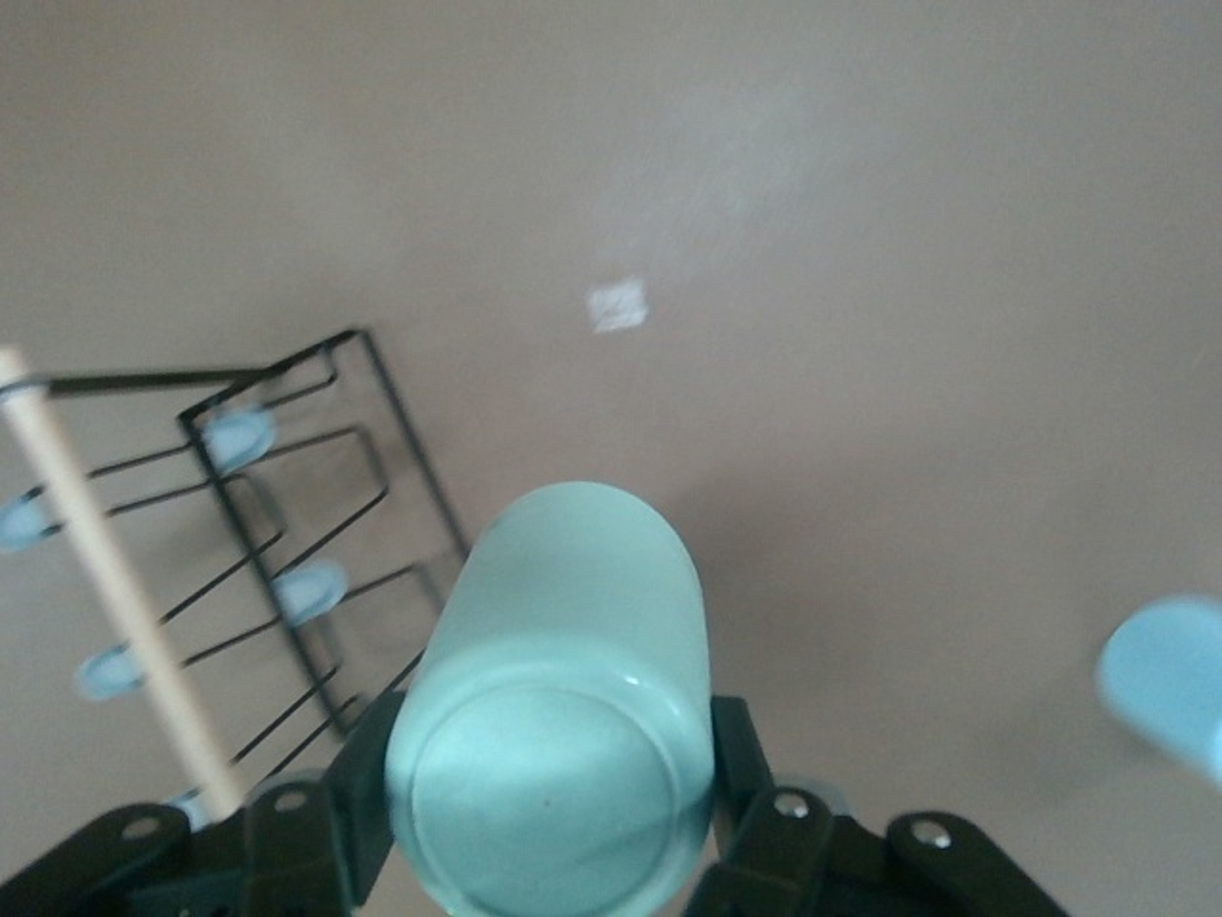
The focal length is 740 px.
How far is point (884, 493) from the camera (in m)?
0.405
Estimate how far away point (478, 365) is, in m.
0.420
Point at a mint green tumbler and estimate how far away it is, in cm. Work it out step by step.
Pixel: (548, 755)
Edges: (405, 700), (709, 700)
Size in pixels = 709 - 405 = 304 px
Physical size: about 5.0 cm
Depth = focal length * physical size / size in pixels = 740 * 5.0 / 304 = 12.2 cm
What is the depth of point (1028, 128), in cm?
36.8
